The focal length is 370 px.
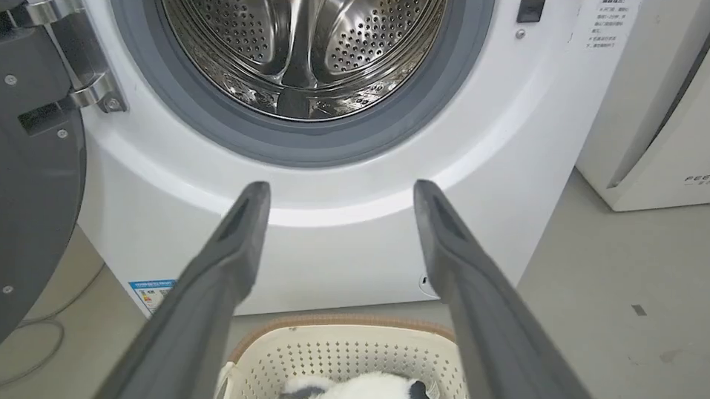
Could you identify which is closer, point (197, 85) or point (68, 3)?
point (68, 3)

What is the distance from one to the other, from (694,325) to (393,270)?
1.725 feet

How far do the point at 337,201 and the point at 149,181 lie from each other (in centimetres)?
22.2

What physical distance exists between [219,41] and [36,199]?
263 mm

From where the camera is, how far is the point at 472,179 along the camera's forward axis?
44.1cm

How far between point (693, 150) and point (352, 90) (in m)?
0.671

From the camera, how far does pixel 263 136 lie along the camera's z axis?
0.419 metres

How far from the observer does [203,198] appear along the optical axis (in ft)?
1.447

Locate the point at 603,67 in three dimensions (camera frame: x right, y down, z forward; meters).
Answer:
(0.249, -0.132, 0.353)

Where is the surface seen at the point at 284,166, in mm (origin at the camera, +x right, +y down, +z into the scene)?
(-85, -39, 433)

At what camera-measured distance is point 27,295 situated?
34.2cm

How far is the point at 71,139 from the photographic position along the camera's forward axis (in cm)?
31.4

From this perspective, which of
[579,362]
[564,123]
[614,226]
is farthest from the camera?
[614,226]

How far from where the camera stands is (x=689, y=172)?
0.711 meters

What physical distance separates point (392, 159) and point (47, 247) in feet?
1.195

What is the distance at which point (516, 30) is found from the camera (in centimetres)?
34.1

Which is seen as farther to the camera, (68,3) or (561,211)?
(561,211)

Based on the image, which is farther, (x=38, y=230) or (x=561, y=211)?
(x=561, y=211)

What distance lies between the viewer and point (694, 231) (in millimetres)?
759

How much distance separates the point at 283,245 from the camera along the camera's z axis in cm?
49.6

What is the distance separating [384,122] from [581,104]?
0.210 meters

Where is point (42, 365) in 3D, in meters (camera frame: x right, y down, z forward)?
(-0.513, 0.274, 0.588)

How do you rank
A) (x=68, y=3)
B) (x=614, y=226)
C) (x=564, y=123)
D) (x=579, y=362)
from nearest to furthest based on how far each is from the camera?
1. (x=68, y=3)
2. (x=564, y=123)
3. (x=579, y=362)
4. (x=614, y=226)
